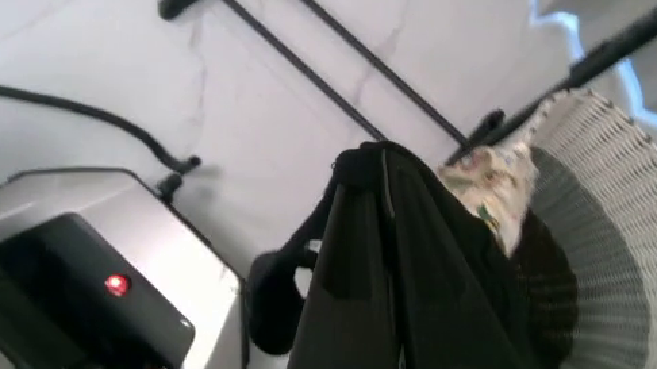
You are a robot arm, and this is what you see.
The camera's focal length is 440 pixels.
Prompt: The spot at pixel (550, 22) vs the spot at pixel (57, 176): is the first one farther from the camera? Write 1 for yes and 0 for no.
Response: 1

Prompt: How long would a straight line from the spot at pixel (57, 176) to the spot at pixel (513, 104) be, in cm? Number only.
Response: 99.6

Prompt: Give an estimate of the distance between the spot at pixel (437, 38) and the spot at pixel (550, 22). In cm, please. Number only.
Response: 33.3

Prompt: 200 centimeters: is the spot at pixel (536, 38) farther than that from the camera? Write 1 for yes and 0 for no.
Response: 0

